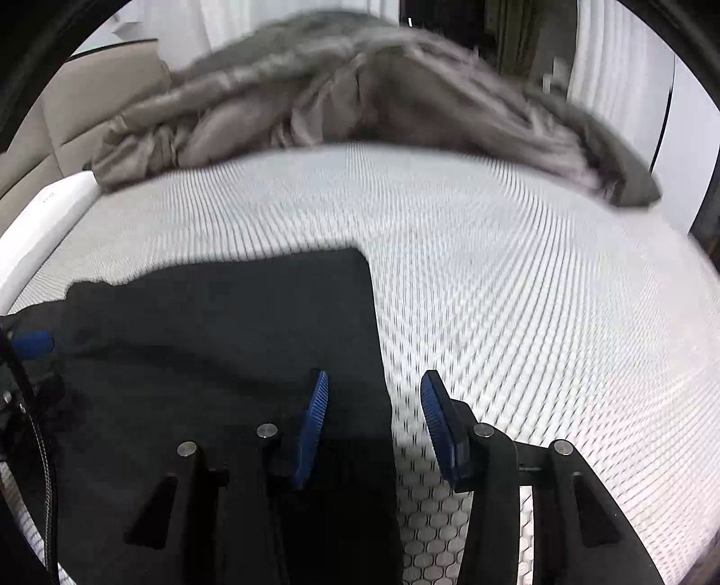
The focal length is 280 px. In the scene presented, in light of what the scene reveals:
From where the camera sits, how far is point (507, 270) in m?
0.24

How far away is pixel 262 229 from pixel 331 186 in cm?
12.1

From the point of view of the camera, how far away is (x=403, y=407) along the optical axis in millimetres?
153

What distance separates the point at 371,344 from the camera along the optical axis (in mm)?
179

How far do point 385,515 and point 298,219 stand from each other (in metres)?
0.27

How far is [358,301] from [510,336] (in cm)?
11.6

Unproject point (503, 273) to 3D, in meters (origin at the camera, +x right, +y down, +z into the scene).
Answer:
(0.123, -0.030, 0.232)

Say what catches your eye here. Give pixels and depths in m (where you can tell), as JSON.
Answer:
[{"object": "beige padded headboard", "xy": [90, 113]}, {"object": "pants", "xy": [225, 338]}, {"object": "mattress", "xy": [540, 293], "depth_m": 0.220}, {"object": "bed", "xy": [450, 240], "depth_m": 0.262}]

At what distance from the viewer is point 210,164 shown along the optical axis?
422 mm

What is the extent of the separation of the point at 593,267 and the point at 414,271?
0.814 feet

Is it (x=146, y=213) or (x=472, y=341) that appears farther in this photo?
(x=146, y=213)

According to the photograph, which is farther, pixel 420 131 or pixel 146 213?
pixel 420 131

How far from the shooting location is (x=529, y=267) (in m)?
0.24

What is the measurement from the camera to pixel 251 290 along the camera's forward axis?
20.1cm

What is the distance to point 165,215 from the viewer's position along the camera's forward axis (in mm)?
294

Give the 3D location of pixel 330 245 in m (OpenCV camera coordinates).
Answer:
(-0.034, -0.055, 0.249)

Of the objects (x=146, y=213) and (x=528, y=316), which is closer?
(x=528, y=316)

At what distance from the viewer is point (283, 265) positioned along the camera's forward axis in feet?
0.73
